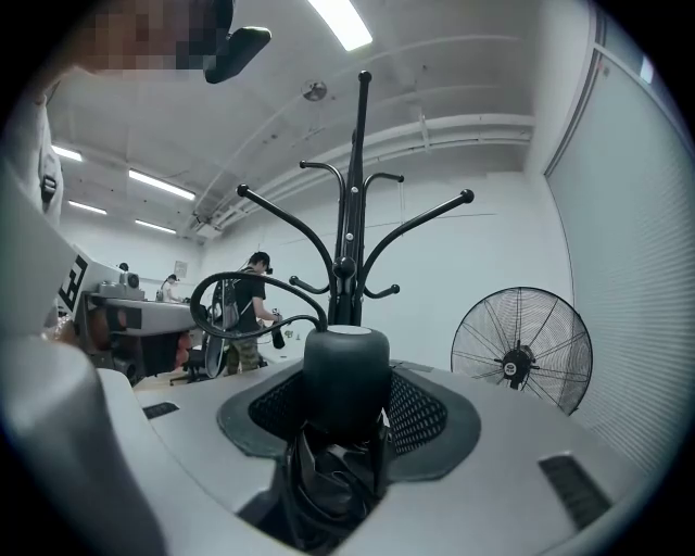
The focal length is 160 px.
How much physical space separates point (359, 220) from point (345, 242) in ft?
0.168

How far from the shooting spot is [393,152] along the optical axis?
1296 mm

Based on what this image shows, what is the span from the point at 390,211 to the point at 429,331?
1244 millimetres

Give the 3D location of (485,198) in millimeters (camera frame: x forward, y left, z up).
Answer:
(1187, -1290, 739)

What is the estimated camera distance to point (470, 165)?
4.201 feet

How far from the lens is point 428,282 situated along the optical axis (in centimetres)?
135.4

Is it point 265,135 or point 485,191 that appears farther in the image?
point 265,135

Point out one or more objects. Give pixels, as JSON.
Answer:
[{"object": "canopy", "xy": [325, 477]}]

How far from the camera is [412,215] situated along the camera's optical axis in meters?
1.523

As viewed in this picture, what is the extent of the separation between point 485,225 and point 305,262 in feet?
6.574

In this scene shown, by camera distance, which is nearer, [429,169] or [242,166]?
[429,169]

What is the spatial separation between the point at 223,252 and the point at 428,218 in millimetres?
4694

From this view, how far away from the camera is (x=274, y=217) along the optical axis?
2.633 m

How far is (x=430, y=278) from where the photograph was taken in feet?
4.431

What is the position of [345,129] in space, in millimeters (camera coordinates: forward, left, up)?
(1657, 32, 1850)

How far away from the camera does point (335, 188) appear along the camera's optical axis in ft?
6.769

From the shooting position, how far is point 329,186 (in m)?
2.120

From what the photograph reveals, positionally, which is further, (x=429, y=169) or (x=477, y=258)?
(x=429, y=169)
